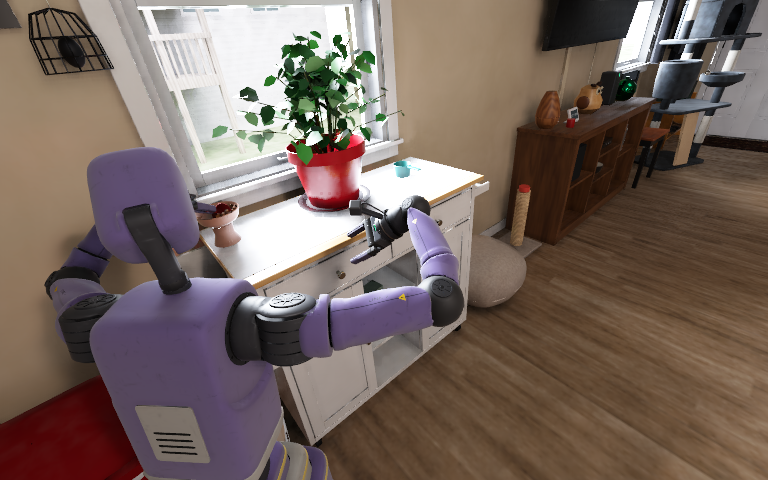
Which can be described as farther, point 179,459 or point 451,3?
point 451,3

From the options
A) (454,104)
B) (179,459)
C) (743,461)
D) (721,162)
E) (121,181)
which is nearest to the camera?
(121,181)

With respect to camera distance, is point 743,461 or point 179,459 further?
point 743,461

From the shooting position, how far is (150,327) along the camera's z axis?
42.6 cm

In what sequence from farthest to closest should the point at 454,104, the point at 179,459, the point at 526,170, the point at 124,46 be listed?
the point at 526,170, the point at 454,104, the point at 124,46, the point at 179,459

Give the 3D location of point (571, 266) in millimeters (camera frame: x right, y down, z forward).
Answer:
(1232, 174, 2142)

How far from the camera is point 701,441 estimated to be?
1.205 meters

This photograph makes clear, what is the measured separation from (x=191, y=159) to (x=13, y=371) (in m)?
0.798

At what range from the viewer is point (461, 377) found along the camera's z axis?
1.510m

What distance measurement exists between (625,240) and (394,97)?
2.013 metres

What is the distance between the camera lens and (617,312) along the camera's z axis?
1772 mm

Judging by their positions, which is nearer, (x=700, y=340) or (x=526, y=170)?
(x=700, y=340)

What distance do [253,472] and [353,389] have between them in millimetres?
803

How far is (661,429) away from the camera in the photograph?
4.106ft

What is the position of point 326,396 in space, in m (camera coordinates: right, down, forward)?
(-0.210, 0.571, 1.190)

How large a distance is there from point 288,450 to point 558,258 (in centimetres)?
208.3

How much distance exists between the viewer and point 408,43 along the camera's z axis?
1.434 meters

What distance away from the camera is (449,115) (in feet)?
5.795

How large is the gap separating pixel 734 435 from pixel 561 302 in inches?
31.73

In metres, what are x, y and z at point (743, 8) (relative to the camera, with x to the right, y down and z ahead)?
(3.050, -1.964, 2.765)

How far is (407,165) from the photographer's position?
138.2 cm

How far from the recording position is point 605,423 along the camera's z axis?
128.6 centimetres

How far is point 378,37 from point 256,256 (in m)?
1.022
